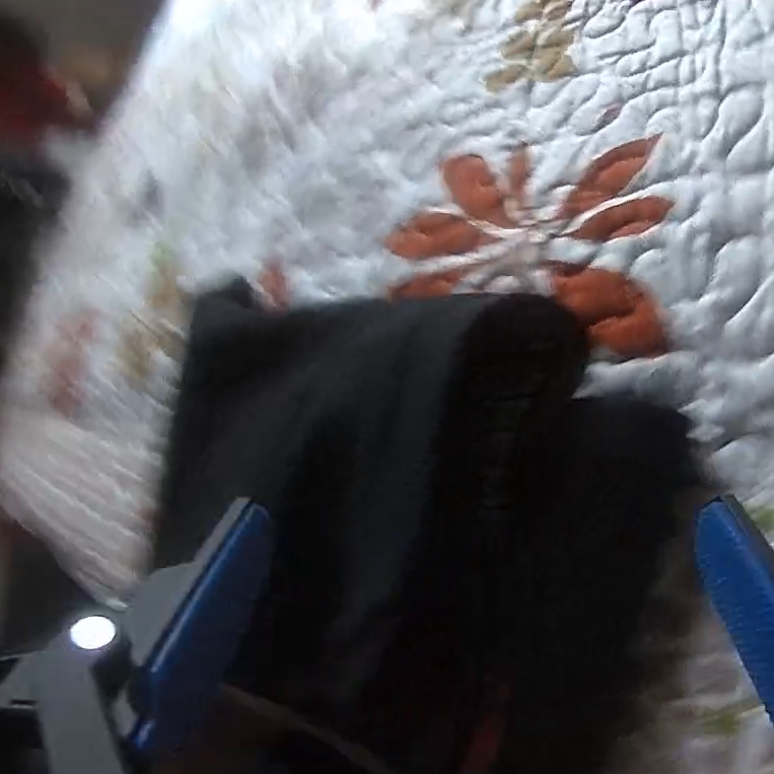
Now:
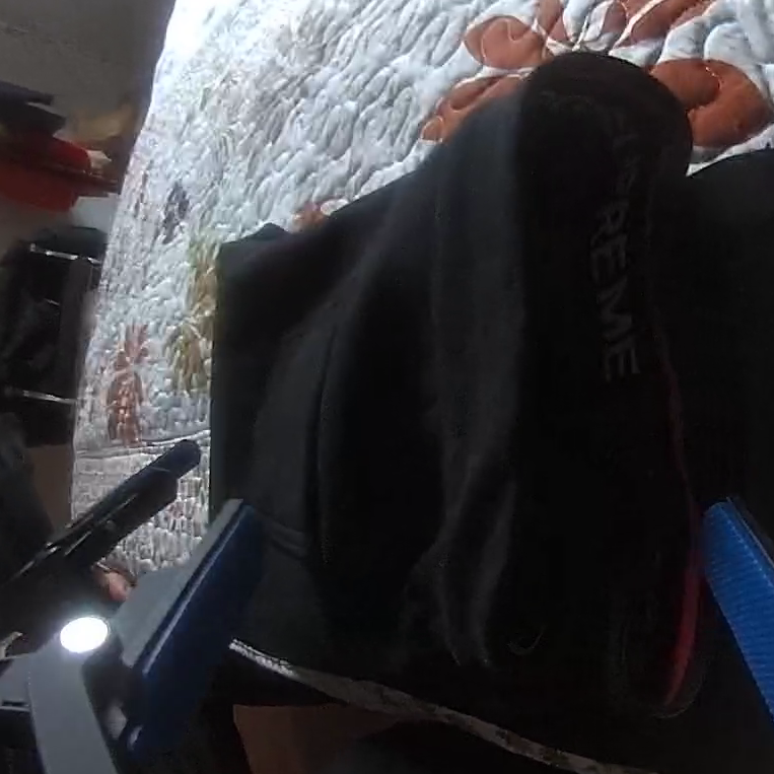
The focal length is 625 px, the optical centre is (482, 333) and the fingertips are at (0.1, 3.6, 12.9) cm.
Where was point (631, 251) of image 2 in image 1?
[514, 449]
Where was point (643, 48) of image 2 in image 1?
[583, 247]
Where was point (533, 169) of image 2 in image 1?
[466, 367]
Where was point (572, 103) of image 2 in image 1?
[511, 322]
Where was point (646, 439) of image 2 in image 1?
[492, 584]
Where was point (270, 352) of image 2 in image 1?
[218, 402]
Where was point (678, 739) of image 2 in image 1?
out of view
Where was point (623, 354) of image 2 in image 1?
[492, 523]
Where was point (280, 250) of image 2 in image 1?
[250, 325]
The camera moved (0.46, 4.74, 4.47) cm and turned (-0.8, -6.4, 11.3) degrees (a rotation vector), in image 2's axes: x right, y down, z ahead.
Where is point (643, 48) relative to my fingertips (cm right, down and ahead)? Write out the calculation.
In image 1: (583, 247)
Lens distortion: too large to triangulate
Estimated depth ≈ 18.4 cm
Right of the camera ≈ 5.3 cm
Down from the camera ≈ -9.3 cm
Offset = (right, down, depth) − fingertips = (5.3, -9.3, 18.4) − (0.1, 3.6, 12.9) = (5.2, -12.9, 5.5) cm
Between the fingers? no
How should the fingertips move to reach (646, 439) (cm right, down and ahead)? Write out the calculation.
In image 1: (492, 584)
Lens distortion: too large to triangulate
Estimated depth ≈ 12.7 cm
Right of the camera ≈ 3.5 cm
Down from the camera ≈ 2.2 cm
Offset = (right, down, depth) − fingertips = (3.5, 2.2, 12.7) − (0.1, 3.6, 12.9) = (3.4, -1.4, -0.2) cm
Between the fingers? maybe
